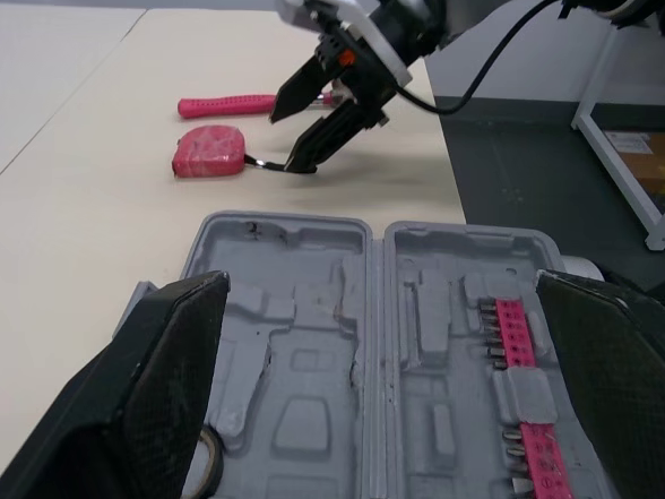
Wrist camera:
Query: Depth estimate for the spot at <216, 300>, please. (in m) Reply in plain English.
Result: Maybe 0.095 metres.
Query: Which one is closer to the lens, the spot at <641, 429> or the spot at <298, 361>, in this image? Reply in plain English.
Result: The spot at <641, 429> is closest.
Query: Compute the norm of the vector from the spot at <124, 36> to the spot at <298, 361>. (in m) Reply in plain English.
Result: Approximately 0.549 metres.
Query: please estimate depth for the spot at <512, 438>
(in m) Reply in plain English.
Result: Depth: 0.219 metres.
